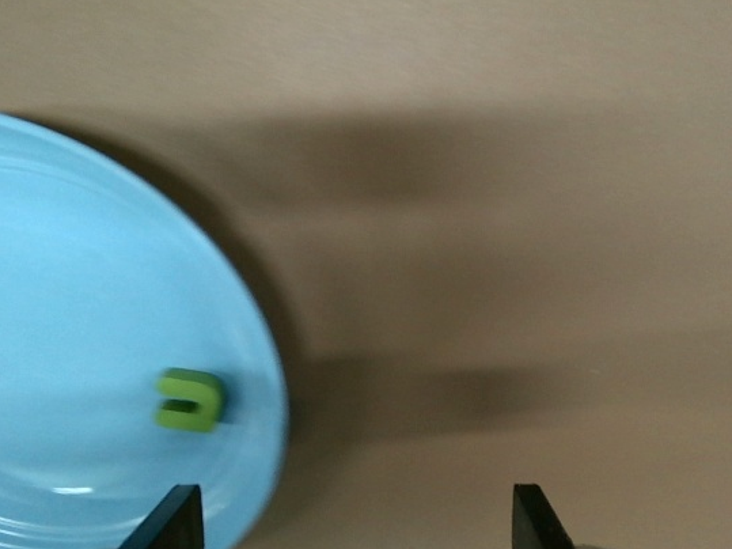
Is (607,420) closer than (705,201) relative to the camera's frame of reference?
No

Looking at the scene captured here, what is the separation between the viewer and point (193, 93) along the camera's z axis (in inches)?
6.92

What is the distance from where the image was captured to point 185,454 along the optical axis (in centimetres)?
21.5

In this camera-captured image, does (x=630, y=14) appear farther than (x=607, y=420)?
No

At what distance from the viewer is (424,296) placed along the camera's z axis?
0.650 feet

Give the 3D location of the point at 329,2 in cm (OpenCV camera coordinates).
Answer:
(-1.1, -8.4, 16.7)

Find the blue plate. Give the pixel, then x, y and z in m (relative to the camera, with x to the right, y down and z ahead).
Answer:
(34, 306), at (-0.121, 0.012, 0.197)

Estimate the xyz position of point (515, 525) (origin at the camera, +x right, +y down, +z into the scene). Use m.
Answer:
(0.041, 0.069, 0.139)

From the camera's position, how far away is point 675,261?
0.193m

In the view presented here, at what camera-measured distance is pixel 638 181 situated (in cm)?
18.3

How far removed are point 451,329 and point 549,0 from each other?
0.116 m

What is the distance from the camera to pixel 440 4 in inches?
6.56

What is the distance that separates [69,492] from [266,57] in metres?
0.192

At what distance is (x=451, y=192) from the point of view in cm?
18.5

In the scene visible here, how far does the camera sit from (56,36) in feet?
0.561

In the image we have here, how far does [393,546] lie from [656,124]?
0.680 feet

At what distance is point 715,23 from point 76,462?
28.5 cm

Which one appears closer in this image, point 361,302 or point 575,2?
point 575,2
